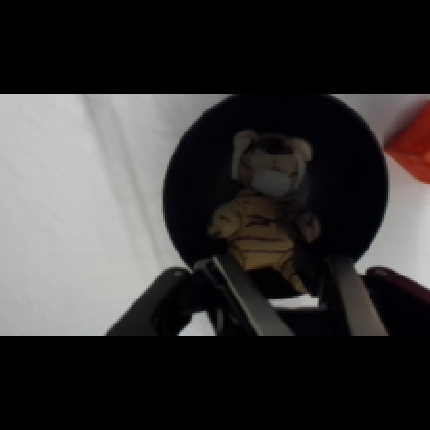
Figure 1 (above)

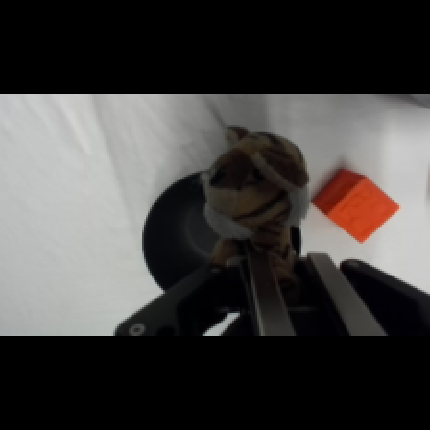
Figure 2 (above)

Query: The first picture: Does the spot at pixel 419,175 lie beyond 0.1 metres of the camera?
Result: yes
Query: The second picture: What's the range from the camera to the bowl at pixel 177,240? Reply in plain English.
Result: The photo places the bowl at pixel 177,240 at a depth of 0.304 metres.
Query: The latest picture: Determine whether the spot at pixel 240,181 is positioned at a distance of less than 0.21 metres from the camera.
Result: yes
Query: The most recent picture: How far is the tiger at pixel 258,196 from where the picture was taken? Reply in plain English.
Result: The distance between the lens and the tiger at pixel 258,196 is 0.117 metres.
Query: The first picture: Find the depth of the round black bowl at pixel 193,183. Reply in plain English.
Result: The photo places the round black bowl at pixel 193,183 at a depth of 0.210 metres.
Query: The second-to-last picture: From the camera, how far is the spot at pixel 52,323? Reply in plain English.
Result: From where the picture was taken, the spot at pixel 52,323 is about 0.324 metres away.
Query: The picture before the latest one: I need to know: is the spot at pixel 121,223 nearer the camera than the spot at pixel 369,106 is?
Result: no
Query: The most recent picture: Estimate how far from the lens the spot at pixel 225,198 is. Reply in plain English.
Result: The spot at pixel 225,198 sits 0.119 metres from the camera.
